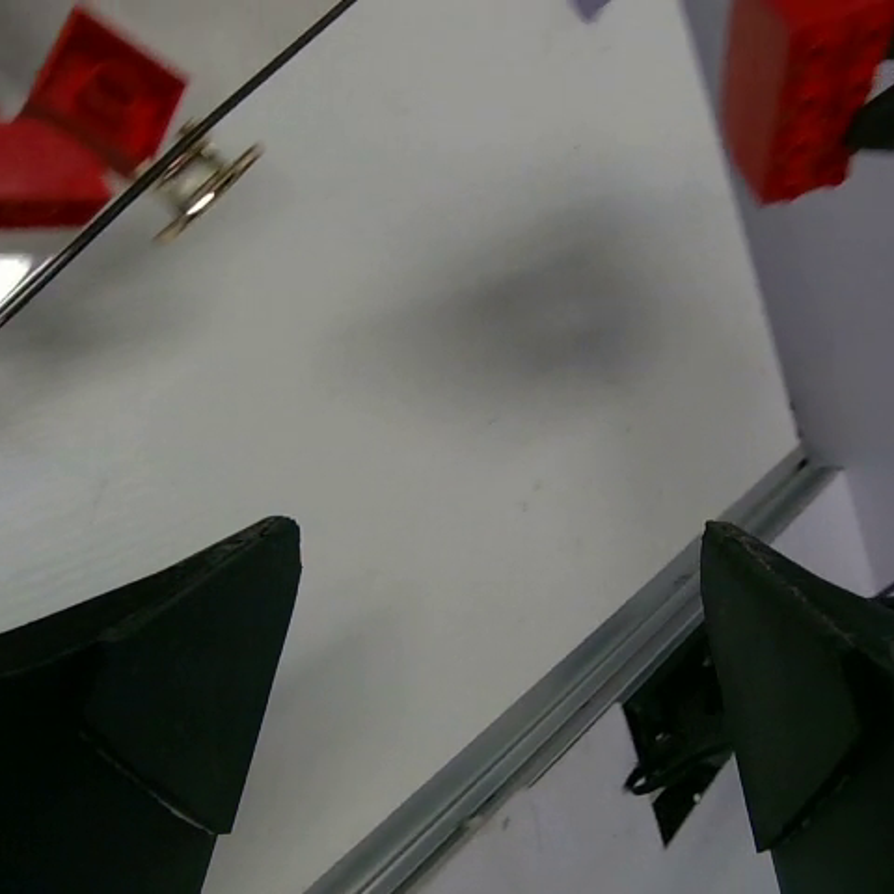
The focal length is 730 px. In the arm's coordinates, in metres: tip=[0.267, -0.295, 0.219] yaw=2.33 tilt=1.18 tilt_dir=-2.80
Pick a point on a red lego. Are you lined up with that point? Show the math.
Red lego: pixel (803, 56)
Where the gripper would land, going straight down: (155, 540)
Error right in the image ≈ 0.089 m
Error up in the image ≈ 0.136 m
Image right, in the arm's axes = (cos(yaw), sin(yaw)) = (cos(2.33), sin(2.33)) = (-0.688, 0.725)
Image up, in the arm's axes = (-sin(yaw), cos(yaw)) = (-0.725, -0.688)
Move = error right * image right + error up * image up = 0.089 * (-0.688, 0.725) + 0.136 * (-0.725, -0.688) = (-0.160, -0.029) m
New position = tip + move = (0.267, -0.295) + (-0.160, -0.029) = (0.107, -0.324) m
Length of the move = sqrt((-0.160)^2 + (-0.029)^2) = 0.163 m
Lined up (within 0.02 m)? 0.163 >= 0.02, so no
